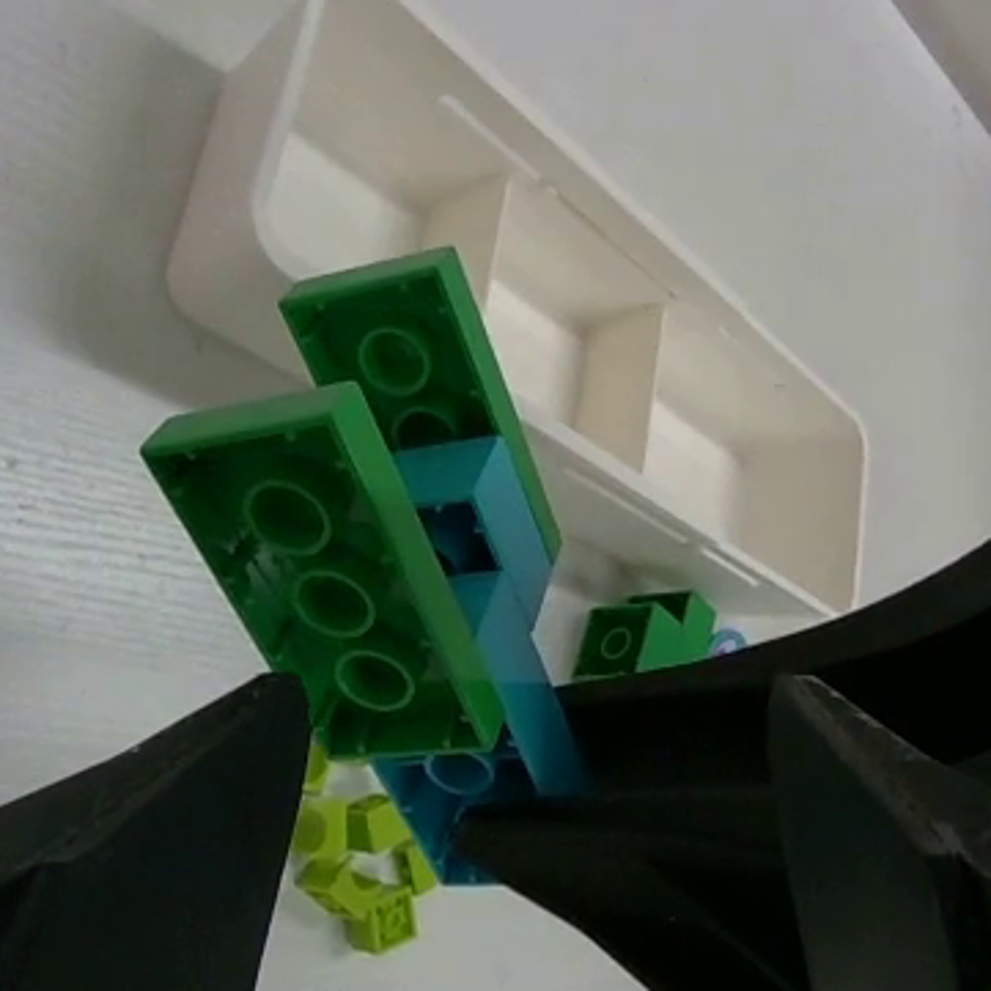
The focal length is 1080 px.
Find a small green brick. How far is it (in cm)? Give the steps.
Position in the image: (382, 929)
Endpoints: (358, 948), (413, 898)
Size in pixels = sqrt((413 - 358)**2 + (948 - 898)**2) = 74 px
Real size ~ 2.1 cm
Depth = focal length * real size / size in pixels = 1080 * 2.1 / 74 = 30.6 cm
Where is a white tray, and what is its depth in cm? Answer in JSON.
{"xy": [701, 457], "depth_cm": 48.3}
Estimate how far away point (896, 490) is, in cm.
64.9
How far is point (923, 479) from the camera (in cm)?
68.5
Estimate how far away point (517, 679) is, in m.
0.184
